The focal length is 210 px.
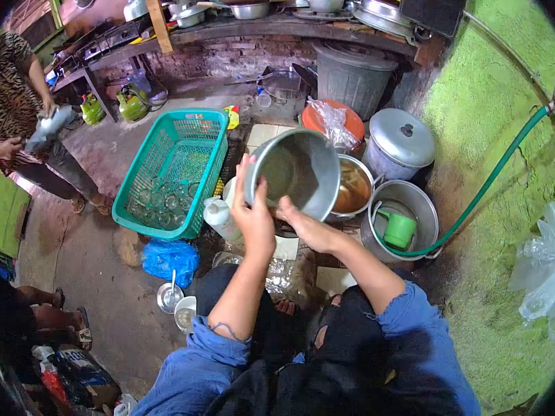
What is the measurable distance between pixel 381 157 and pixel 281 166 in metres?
0.558

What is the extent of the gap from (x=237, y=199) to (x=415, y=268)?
95.3cm

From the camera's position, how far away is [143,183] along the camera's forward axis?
891 millimetres

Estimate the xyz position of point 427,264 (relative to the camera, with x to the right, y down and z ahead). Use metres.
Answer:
(0.673, 0.258, 0.761)

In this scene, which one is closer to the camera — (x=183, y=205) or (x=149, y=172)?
(x=183, y=205)

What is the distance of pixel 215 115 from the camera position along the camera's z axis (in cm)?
87.8

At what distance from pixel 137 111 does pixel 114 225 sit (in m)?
0.843

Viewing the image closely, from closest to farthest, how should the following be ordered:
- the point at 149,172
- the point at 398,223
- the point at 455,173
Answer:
the point at 455,173
the point at 398,223
the point at 149,172

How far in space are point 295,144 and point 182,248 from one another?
0.640 metres

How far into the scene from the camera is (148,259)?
783 millimetres

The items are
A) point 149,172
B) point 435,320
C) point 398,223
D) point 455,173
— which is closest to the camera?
point 435,320

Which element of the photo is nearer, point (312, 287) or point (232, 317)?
point (232, 317)

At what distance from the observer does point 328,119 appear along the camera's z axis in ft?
3.004

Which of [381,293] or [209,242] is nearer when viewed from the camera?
[381,293]

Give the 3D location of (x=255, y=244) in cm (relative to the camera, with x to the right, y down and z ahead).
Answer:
(-3.4, 5.6, 32.2)

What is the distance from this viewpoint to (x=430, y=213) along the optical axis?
2.531 feet

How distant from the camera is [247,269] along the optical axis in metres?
0.323

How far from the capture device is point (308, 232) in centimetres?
33.1

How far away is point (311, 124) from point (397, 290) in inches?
31.95

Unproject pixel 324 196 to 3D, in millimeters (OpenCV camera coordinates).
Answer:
(100, -24, 447)

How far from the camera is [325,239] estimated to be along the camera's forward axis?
33.1 cm

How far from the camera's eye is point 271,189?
19.38 inches

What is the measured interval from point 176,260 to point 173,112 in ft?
2.315
